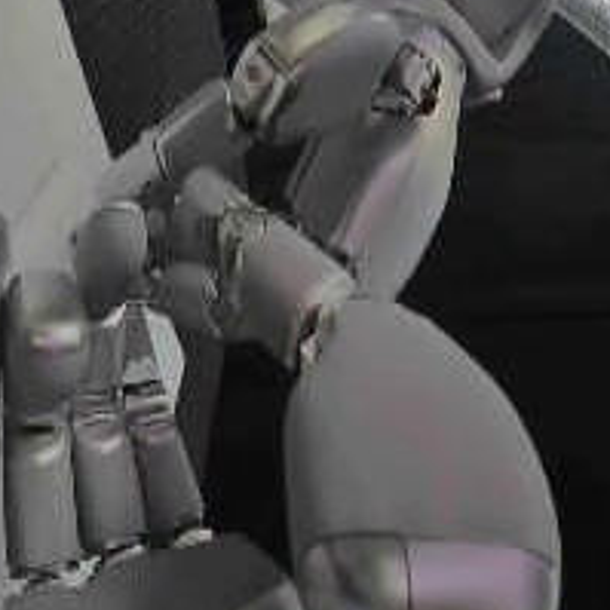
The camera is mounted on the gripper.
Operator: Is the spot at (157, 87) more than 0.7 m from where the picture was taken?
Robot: No.
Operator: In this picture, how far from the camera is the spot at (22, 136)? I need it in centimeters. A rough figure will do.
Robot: Roughly 16 cm.
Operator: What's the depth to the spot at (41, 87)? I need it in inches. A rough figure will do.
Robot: Maybe 7 in.
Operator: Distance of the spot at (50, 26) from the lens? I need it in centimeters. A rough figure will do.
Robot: Around 18 cm.
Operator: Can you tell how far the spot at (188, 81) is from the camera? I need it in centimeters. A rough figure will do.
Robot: Depth: 42 cm.
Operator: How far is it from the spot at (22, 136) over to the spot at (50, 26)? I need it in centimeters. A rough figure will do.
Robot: My estimate is 6 cm.
